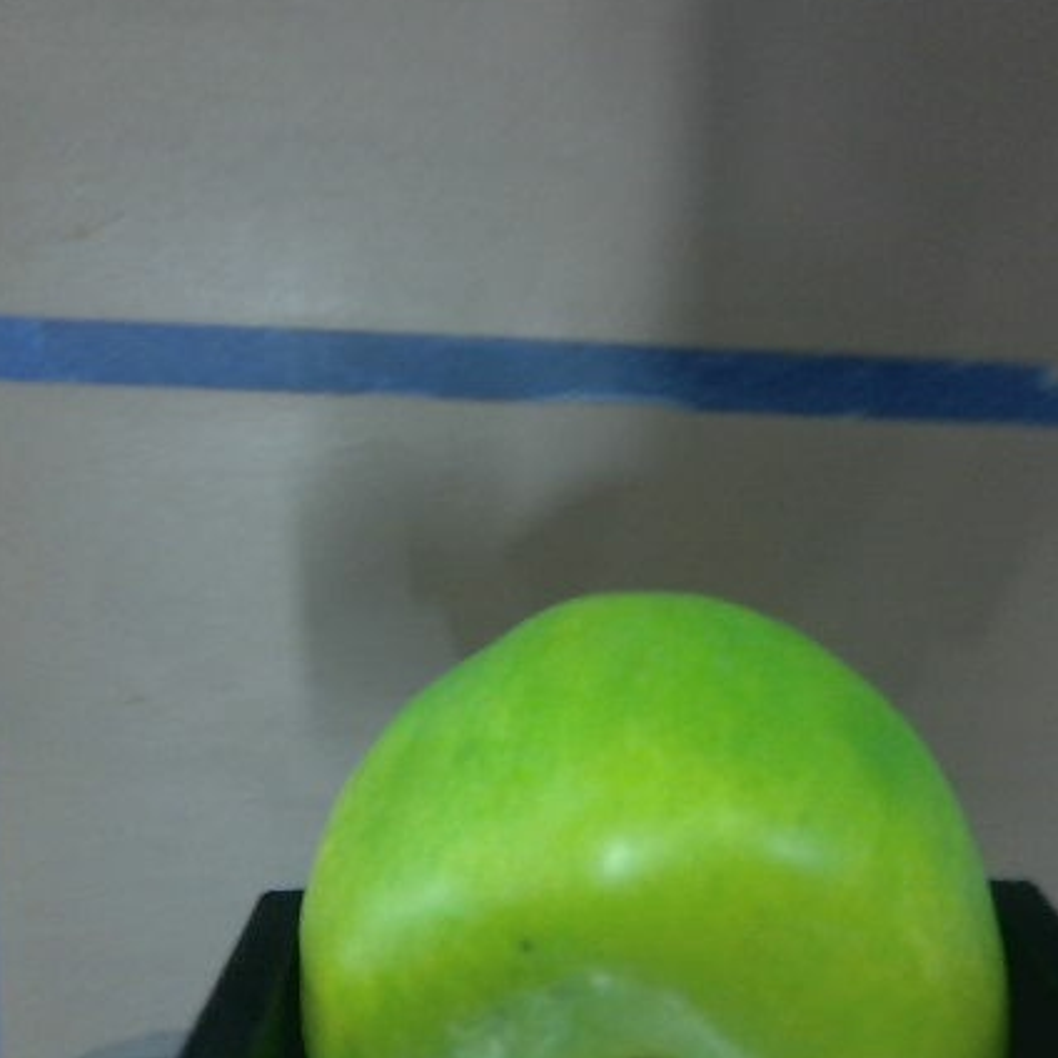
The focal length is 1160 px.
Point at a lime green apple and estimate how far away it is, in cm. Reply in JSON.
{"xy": [652, 857], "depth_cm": 10.9}
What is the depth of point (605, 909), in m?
0.109
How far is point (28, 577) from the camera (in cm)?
18.9
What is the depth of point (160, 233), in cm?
17.5
